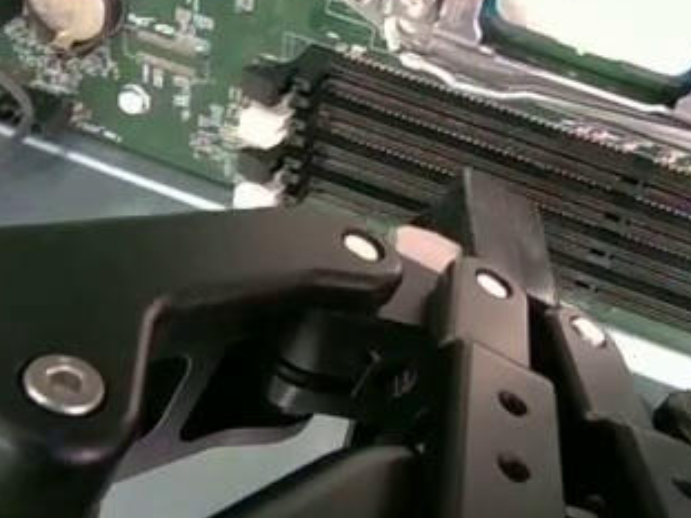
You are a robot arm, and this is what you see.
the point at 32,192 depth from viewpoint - 8.7 inches
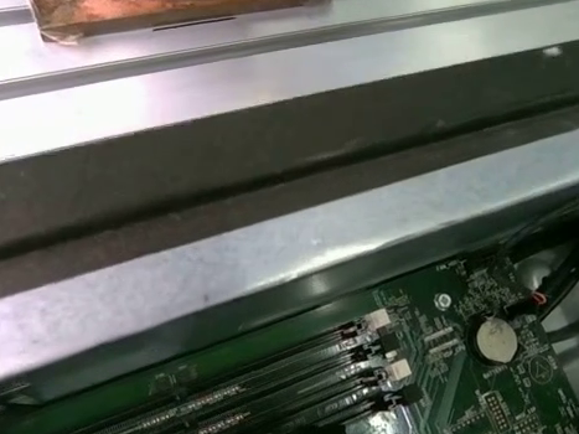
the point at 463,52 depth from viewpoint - 11.5 inches
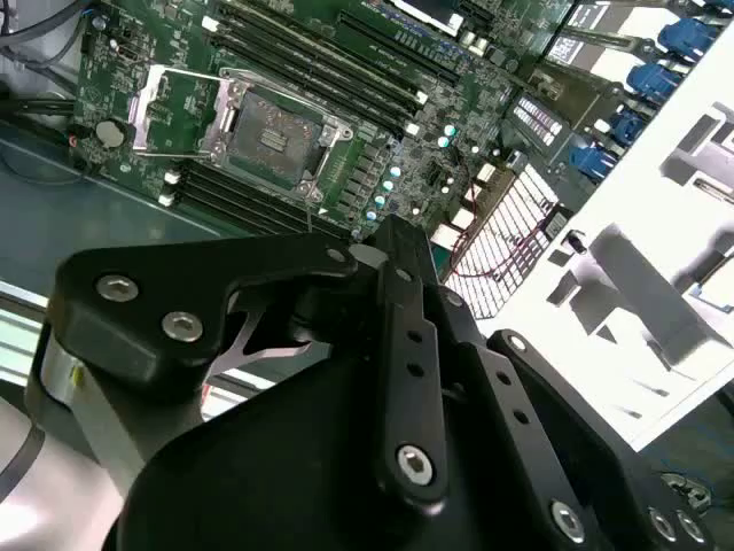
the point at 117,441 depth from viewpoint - 2.7 inches
